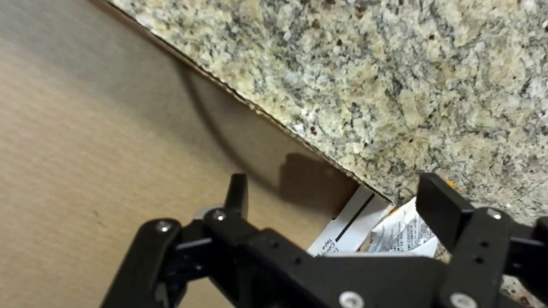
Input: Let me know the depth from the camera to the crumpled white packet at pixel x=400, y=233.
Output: 20.8 cm.
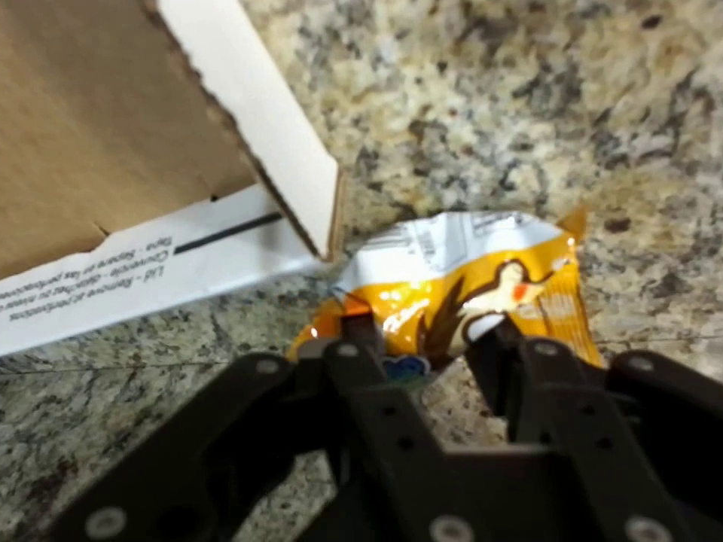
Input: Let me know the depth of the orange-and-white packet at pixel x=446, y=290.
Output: 14.7 cm.
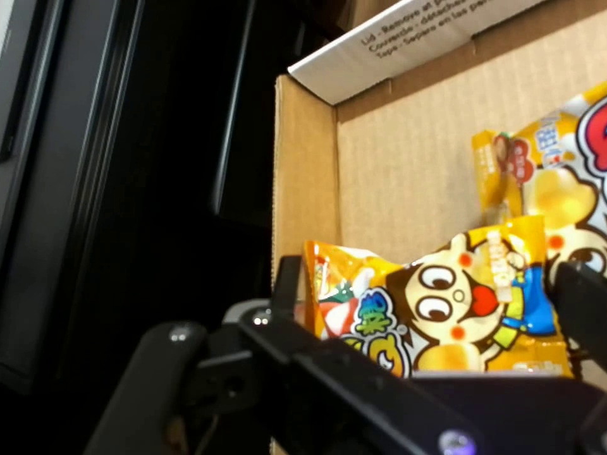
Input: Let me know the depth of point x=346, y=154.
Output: 25.0 cm.
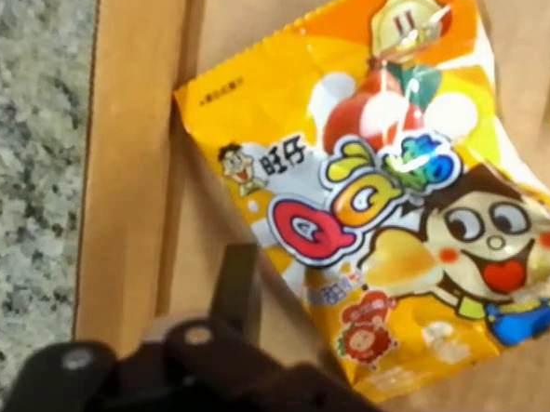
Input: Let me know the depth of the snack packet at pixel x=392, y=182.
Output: 18.9 cm.
